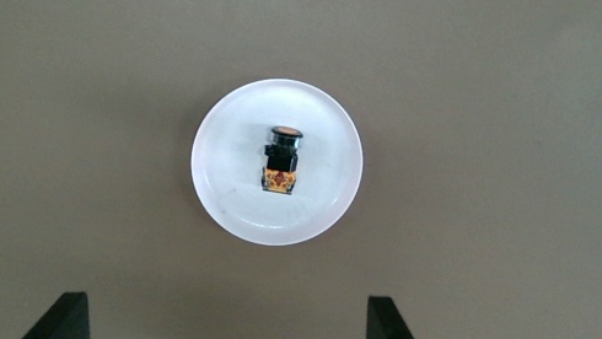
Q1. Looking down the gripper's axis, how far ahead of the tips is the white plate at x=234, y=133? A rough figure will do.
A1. That'd be 0.36 metres.

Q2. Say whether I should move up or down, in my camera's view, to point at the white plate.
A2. In the picture, up.

